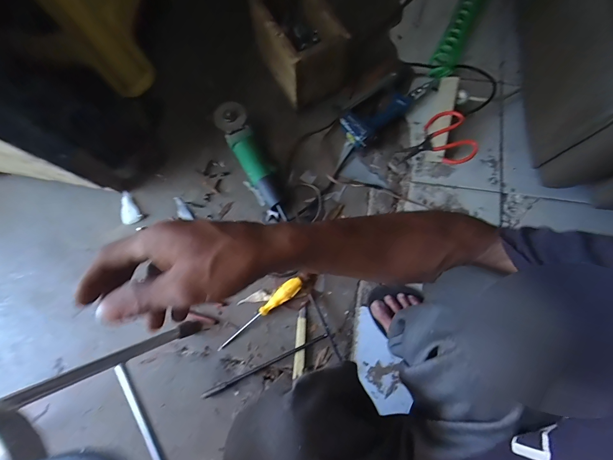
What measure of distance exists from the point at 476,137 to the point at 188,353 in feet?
2.65

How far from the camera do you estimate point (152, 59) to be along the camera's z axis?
0.74m

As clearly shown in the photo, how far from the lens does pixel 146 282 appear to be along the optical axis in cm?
21.4

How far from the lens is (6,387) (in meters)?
0.64

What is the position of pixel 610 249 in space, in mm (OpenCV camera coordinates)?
(215, 14, 212)

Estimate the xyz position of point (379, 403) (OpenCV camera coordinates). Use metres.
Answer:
(0.144, 0.345, 0.593)

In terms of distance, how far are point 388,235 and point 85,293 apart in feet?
0.81

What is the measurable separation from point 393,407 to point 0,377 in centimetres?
83.3

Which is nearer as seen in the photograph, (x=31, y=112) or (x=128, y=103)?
(x=31, y=112)

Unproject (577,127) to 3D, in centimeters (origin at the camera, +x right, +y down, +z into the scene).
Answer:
(44.7, -16.9, 49.3)

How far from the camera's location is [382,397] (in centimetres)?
59.5

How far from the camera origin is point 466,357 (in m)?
0.21

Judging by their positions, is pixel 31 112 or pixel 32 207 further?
pixel 32 207

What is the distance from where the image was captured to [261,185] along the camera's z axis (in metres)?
0.67

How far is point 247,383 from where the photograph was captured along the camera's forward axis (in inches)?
24.48

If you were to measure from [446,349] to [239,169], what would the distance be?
0.62 meters

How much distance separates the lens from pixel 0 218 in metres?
0.70

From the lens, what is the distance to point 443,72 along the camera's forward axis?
69.5cm

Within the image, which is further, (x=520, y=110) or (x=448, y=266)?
(x=520, y=110)

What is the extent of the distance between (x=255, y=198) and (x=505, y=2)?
1.925ft

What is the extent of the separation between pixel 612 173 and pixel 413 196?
335 millimetres

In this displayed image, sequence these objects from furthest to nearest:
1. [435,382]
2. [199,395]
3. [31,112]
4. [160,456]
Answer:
[199,395], [31,112], [160,456], [435,382]

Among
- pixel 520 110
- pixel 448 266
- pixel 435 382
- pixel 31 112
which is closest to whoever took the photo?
pixel 435 382
